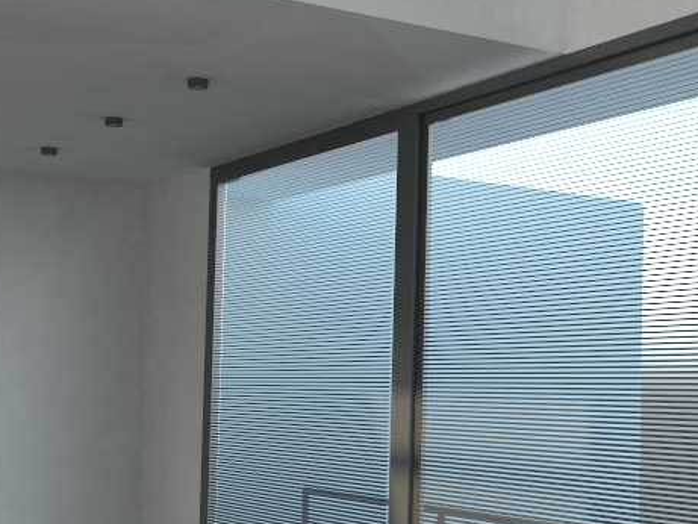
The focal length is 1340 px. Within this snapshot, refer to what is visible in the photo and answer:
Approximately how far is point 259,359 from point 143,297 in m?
1.62

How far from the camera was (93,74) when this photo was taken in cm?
532

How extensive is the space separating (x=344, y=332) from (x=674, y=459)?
2122mm

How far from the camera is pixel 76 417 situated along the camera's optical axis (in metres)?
7.81

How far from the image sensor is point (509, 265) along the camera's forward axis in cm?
503

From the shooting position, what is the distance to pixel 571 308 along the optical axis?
4699 mm

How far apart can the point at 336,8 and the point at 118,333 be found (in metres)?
4.08

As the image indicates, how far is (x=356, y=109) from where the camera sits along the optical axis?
229 inches

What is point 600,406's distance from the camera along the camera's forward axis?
4473 millimetres

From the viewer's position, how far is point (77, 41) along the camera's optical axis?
4822 mm

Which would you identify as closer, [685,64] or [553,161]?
[685,64]

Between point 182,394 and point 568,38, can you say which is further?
point 182,394

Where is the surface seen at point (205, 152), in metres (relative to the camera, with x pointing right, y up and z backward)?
(-0.73, 0.56, -6.92)

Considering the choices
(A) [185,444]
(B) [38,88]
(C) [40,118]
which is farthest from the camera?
(A) [185,444]

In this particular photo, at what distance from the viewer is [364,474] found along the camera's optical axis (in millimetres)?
5785

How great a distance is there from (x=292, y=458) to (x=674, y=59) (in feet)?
9.46

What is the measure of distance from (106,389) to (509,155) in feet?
12.1

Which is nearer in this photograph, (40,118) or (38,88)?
(38,88)

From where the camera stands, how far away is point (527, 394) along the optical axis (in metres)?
4.81

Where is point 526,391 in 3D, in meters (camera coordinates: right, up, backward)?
(0.65, -0.47, -4.88)

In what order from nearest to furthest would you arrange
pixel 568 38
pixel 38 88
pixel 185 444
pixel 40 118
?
pixel 568 38
pixel 38 88
pixel 40 118
pixel 185 444

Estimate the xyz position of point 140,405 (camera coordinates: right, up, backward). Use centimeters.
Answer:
(-125, -86, -801)

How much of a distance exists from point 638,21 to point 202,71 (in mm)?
1686
